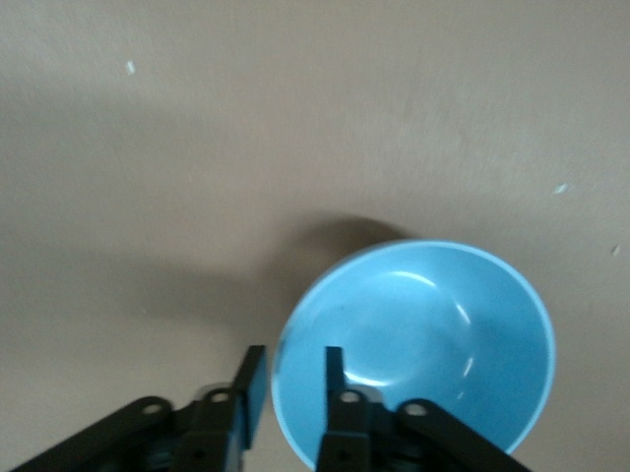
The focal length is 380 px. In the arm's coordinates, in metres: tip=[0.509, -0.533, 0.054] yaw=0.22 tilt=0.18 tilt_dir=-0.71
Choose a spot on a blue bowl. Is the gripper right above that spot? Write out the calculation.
Blue bowl: pixel (436, 322)
Going straight down, the gripper lands at: (291, 358)
Offset right in the image: about 0.080 m
Offset up in the image: about 0.005 m
Image right, in the arm's axes = (cos(yaw), sin(yaw)) = (cos(0.22), sin(0.22)) = (0.976, 0.218)
Image up, in the arm's axes = (-sin(yaw), cos(yaw)) = (-0.218, 0.976)
Move = offset right * image right + offset up * image up = 0.080 * (0.976, 0.218) + 0.005 * (-0.218, 0.976) = (0.077, 0.022) m
Goal = tip + move = (0.509, -0.533) + (0.077, 0.022) = (0.586, -0.511) m
Distance to move = sqrt(0.077^2 + 0.022^2) = 0.080 m
Lined up (within 0.02 m)? 0.080 >= 0.02, so no
